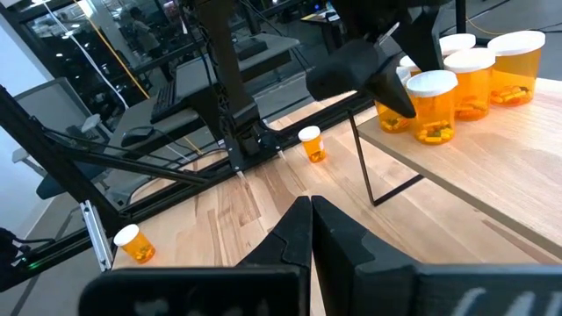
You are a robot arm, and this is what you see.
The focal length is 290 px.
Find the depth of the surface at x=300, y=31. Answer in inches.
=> I'd say 133.3 in.
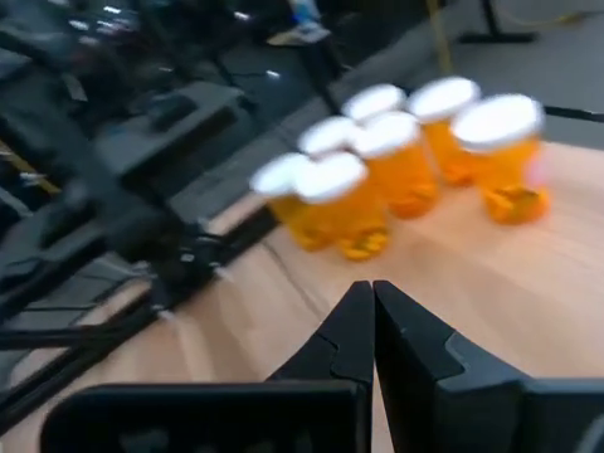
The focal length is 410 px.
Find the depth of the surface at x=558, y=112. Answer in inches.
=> I'd say 77.1 in.
